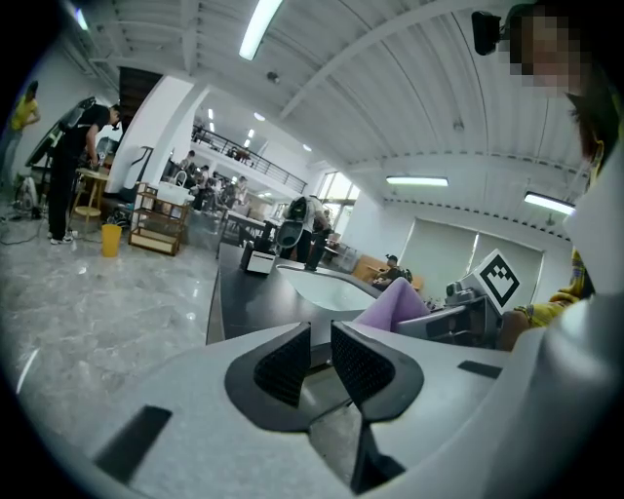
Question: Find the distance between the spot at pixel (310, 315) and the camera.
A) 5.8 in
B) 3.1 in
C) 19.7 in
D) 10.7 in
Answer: D)

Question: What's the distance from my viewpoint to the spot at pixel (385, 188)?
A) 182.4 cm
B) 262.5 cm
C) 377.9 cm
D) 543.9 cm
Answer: C)

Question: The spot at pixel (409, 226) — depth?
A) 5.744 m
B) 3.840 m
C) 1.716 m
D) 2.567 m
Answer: B)

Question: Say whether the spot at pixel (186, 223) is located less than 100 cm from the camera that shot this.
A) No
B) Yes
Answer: A)

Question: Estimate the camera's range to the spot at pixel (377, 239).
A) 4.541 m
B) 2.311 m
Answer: A)

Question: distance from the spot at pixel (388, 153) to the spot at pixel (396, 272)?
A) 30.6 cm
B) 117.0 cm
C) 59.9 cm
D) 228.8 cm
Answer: D)

